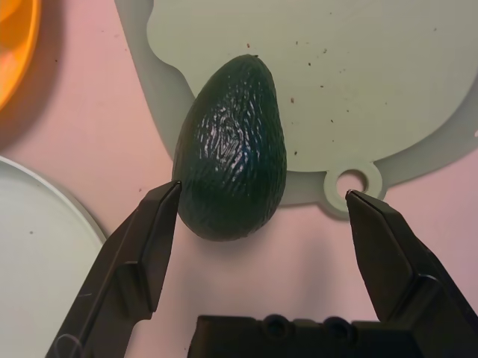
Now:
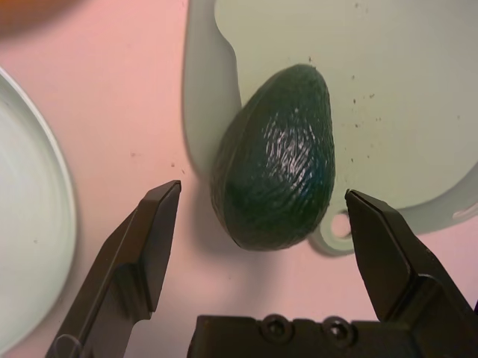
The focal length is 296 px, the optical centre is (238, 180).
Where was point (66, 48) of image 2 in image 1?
[60, 125]
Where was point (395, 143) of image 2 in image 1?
[370, 86]
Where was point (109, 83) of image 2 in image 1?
[99, 138]
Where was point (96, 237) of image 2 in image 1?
hidden
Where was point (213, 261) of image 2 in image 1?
[239, 256]
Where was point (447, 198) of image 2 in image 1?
[456, 119]
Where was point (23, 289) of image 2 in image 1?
hidden
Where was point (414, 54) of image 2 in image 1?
out of view
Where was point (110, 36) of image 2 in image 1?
[85, 102]
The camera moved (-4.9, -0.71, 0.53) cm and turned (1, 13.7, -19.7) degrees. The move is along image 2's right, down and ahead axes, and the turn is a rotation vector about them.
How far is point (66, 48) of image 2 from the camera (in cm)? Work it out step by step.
In image 1: (60, 125)
Lens distortion: small
Without the rotation = (60, 125) rotated by (-1, -13.7, 19.7) degrees = (-15, 40)
Disparity in x = -15 - 66 = -81 px
Pixels from centre = -15 - 238 = -253 px
Depth = (focal length * move right - pixels from centre * move ahead) / disparity = (296 * (-4.9) - (-253) * 0.53) / (-81) = (-1450.4 - (-134.09)) / (-81) = -1316.31 / (-81) = 16.3 cm
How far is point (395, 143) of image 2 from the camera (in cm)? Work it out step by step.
In image 1: (370, 86)
Lens distortion: small
Without the rotation = (370, 86) rotated by (-1, -13.7, 19.7) degrees = (313, 133)
Disparity in x = 313 - 395 = -82 px
Pixels from centre = 313 - 238 = 75 px
Depth = (focal length * move right - pixels from centre * move ahead) / disparity = (296 * (-4.9) - 75 * 0.53) / (-82) = (-1450.4 - 39.75) / (-82) = -1490.15 / (-82) = 18.2 cm
